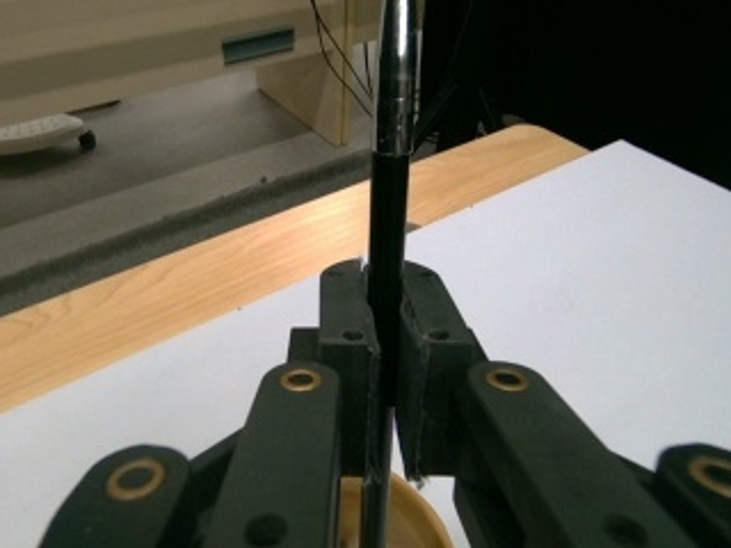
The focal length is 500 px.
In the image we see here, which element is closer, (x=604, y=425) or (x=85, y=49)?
(x=604, y=425)

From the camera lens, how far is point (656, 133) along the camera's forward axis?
3.477 ft

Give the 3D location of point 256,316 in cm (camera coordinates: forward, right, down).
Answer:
(30.0, -6.7, 2.6)

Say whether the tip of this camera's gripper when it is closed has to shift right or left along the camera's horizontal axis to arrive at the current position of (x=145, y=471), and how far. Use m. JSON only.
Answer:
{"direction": "left", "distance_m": 0.026}

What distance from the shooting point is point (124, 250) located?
4.148 feet

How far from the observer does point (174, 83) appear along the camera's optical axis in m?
1.24

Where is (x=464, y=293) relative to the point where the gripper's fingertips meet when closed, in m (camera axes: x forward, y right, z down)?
(0.211, 0.063, 0.005)

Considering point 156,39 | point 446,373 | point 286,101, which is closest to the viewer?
point 446,373

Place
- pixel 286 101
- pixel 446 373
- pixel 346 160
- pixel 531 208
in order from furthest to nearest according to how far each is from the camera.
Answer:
pixel 286 101 → pixel 346 160 → pixel 531 208 → pixel 446 373

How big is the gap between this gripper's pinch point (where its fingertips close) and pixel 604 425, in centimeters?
20.2

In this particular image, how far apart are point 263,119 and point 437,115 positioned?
0.71 meters

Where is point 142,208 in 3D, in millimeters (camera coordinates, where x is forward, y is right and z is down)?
(1393, -650, -190)

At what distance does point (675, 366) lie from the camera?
0.960 ft

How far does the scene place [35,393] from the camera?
27.1 cm

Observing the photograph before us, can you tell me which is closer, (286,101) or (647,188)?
(647,188)

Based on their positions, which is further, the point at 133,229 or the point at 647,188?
the point at 133,229

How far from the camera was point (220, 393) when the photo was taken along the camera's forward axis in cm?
25.8

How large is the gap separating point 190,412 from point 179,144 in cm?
160.3

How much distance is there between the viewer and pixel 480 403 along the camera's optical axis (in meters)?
0.07

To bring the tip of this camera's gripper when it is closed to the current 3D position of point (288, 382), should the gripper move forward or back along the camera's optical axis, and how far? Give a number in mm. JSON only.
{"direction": "back", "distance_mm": 42}

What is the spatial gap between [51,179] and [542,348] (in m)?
1.64

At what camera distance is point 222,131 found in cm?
174.6

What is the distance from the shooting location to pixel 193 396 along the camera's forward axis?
25.6cm

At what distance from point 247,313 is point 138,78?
1.13 metres

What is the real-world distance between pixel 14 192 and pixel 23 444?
1.52 meters

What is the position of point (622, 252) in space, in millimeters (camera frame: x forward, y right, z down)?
(365, 180, -15)

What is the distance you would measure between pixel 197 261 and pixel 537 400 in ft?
1.08
